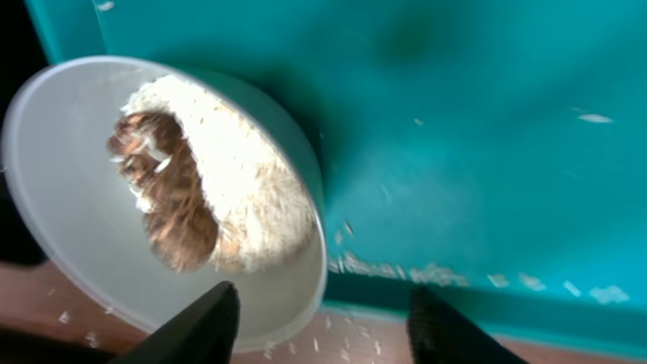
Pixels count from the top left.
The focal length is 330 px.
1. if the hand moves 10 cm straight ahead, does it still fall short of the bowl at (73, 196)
No.
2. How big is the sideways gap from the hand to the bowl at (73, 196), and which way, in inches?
Best guess: 4.0 in to the left.
